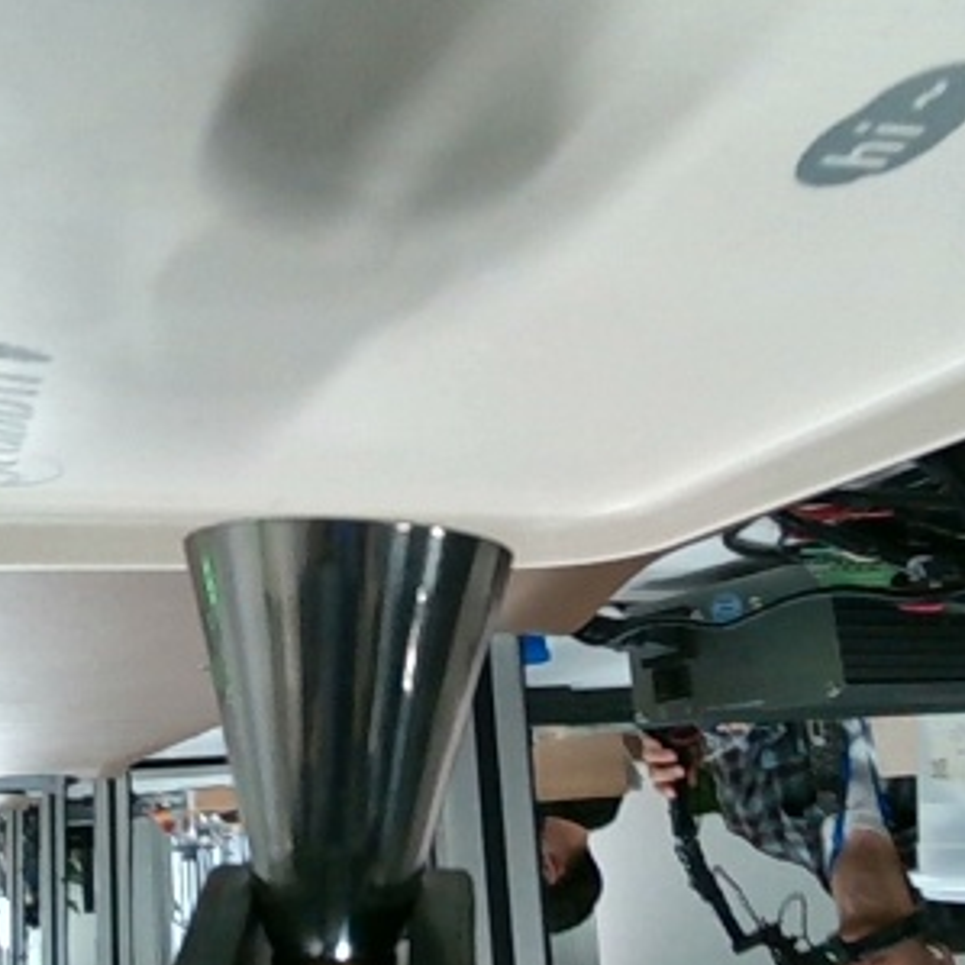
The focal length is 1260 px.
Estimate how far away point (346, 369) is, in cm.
21.6
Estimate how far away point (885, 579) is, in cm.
40.0
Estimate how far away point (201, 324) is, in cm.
19.1
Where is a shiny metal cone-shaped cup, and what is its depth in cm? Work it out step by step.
Location: (350, 627)
Endpoints: (348, 521), (348, 960)
Size in pixels = 960 - 521 = 439 px
Real size: about 4.9 cm
Distance = focal length * real size / size in pixels = 1260 * 4.9 / 439 = 14.1 cm
